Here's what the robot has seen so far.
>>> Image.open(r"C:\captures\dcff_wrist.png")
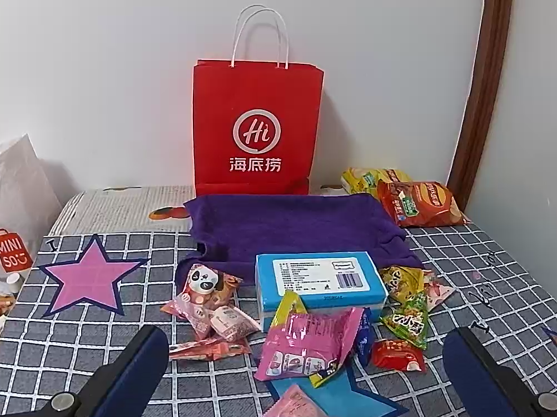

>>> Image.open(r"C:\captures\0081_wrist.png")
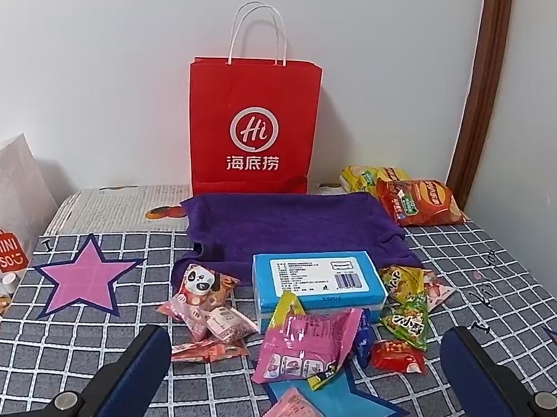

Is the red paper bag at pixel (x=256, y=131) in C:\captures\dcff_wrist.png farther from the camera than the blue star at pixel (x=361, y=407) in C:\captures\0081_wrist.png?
yes
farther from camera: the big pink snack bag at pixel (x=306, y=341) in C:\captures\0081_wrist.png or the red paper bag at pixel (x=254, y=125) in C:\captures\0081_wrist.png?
the red paper bag
